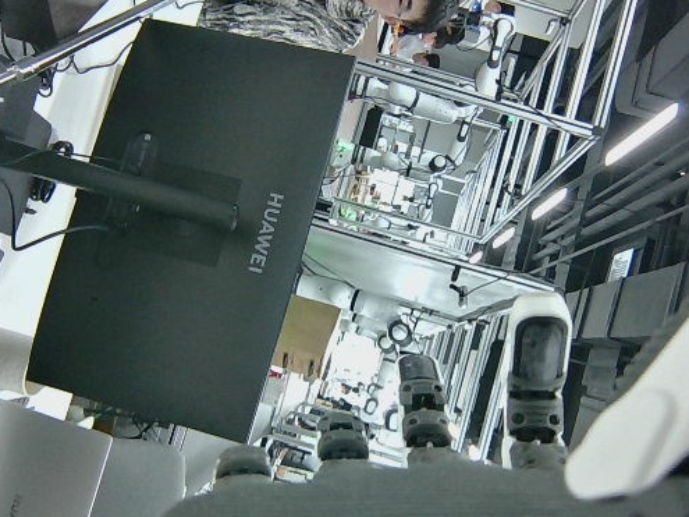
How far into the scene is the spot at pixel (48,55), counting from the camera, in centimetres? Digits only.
75.8
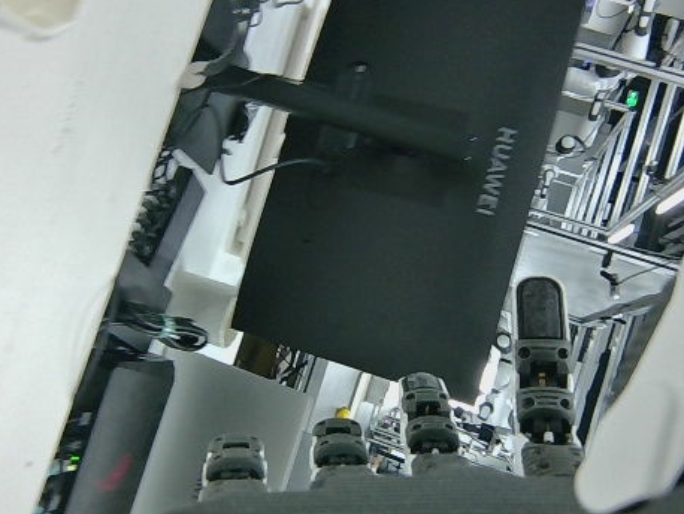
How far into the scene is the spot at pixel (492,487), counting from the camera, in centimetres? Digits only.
10.9
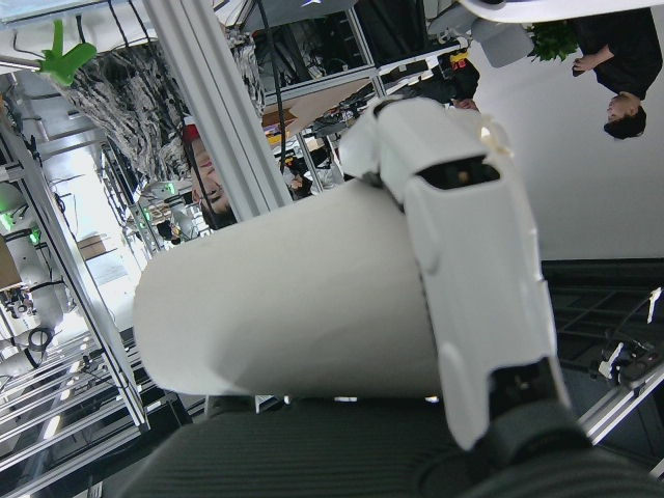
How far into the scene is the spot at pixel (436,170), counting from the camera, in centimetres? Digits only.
8.8
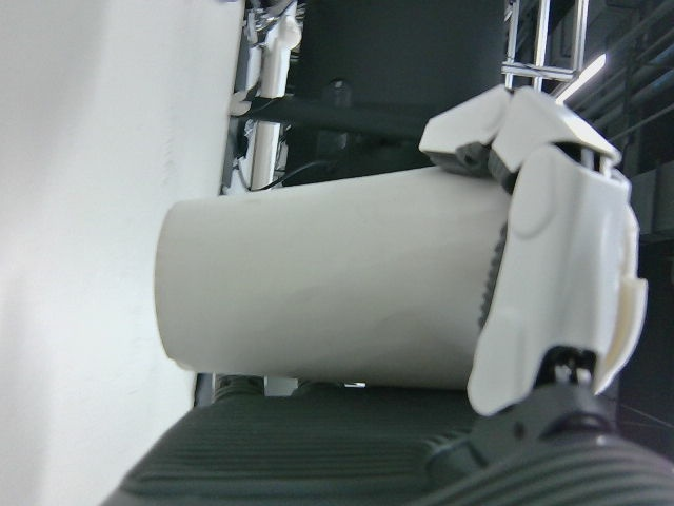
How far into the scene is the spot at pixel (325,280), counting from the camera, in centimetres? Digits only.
11.0
